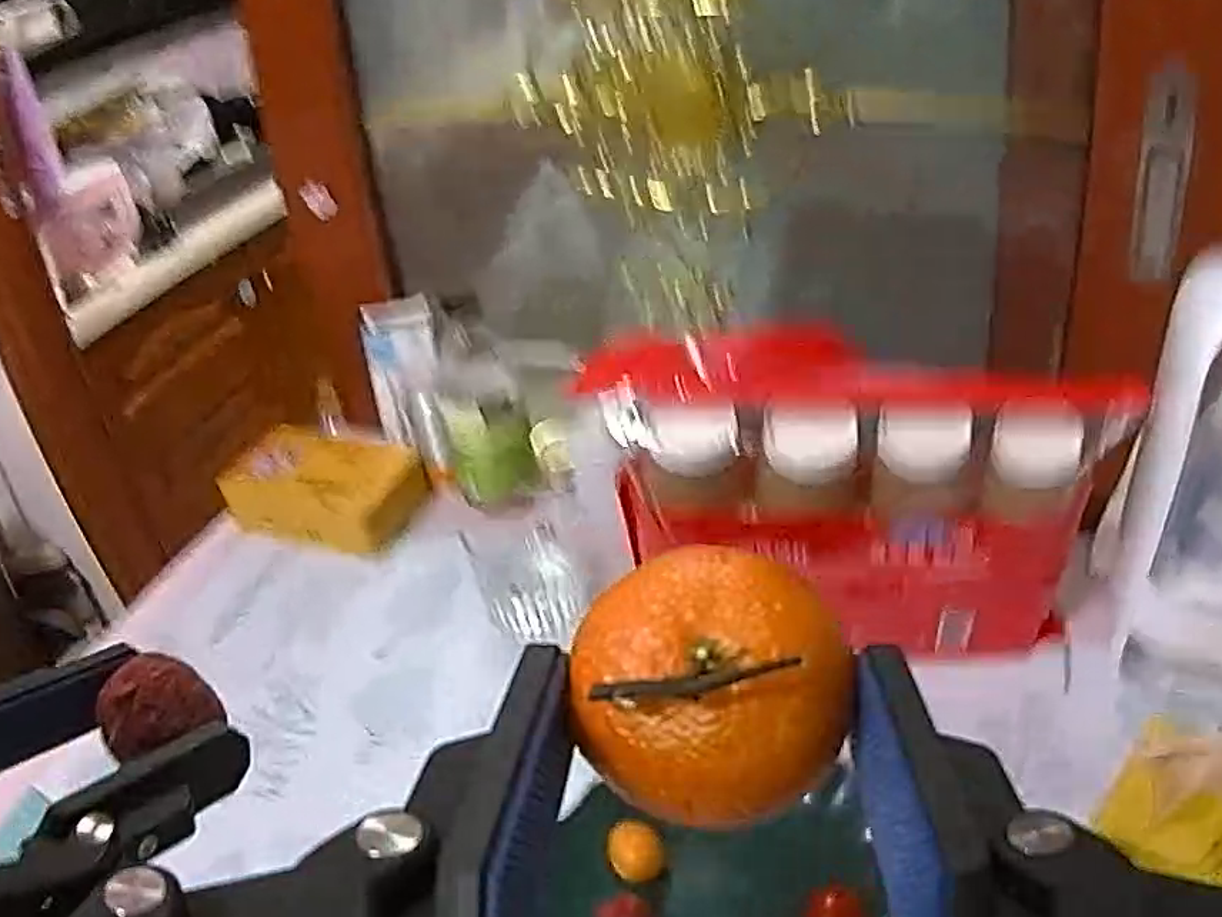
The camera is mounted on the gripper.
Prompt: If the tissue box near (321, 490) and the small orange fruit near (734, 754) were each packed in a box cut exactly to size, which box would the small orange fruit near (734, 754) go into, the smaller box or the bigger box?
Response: The smaller box.

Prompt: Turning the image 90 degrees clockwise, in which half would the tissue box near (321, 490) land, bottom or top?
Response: Top.

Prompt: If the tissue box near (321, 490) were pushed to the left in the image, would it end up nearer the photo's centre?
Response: No.

